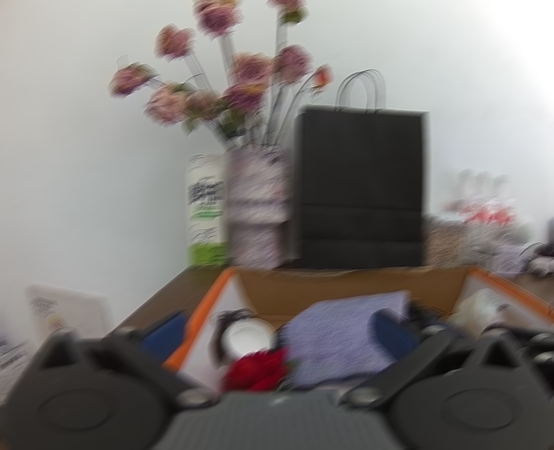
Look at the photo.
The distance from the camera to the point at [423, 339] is 89 mm.
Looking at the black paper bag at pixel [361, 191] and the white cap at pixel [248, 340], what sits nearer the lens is the white cap.
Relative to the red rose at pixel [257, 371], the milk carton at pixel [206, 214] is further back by 395 mm.
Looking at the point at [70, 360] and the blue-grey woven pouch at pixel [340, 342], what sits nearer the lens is the point at [70, 360].
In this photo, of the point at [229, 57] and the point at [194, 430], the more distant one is the point at [229, 57].
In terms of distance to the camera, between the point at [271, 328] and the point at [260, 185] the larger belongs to the point at [260, 185].
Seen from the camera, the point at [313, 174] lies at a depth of 536 mm.
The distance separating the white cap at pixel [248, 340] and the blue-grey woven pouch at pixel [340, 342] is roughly 82 mm.
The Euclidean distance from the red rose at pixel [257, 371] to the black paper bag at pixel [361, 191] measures 424 mm.
